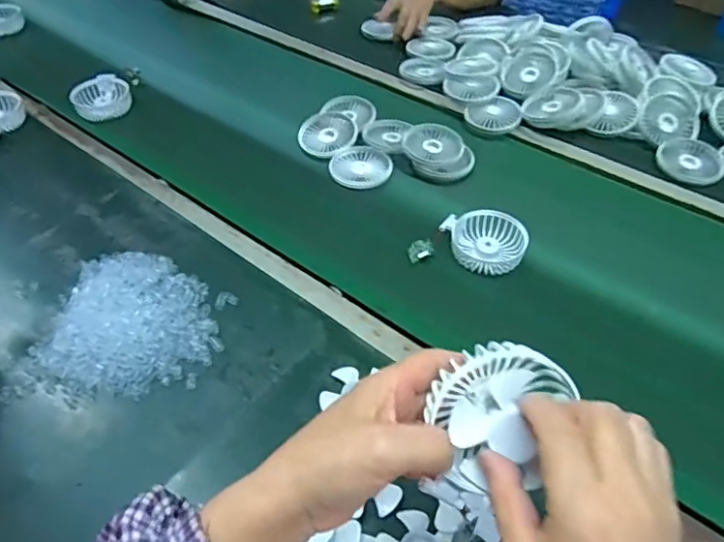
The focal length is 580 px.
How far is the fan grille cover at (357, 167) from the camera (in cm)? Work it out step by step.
Edge pixels: (328, 167), (393, 167)
Physical size ≈ 9.9 cm
Size in pixels = 393 - 328 = 65 px
Distance from the camera = focal length * physical size / size in pixels = 580 * 9.9 / 65 = 88.3 cm
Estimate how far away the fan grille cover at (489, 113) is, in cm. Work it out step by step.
Edge pixels: (463, 116), (522, 116)
Physical size ≈ 9.6 cm
Size in pixels = 522 - 463 = 59 px
Distance from the camera = focal length * physical size / size in pixels = 580 * 9.6 / 59 = 94.4 cm
